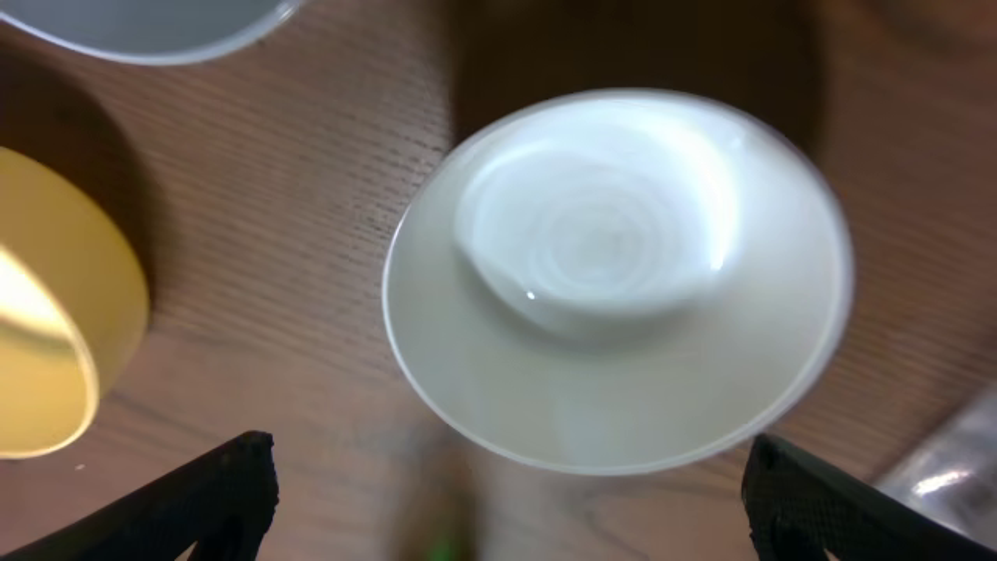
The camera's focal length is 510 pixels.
Is the yellow bowl at (73,293)'s pixel x-coordinate greater than half the image width?
Answer: no
For someone being photographed and looking back at this camera, is the yellow bowl at (73,293) on their left or right?
Answer: right
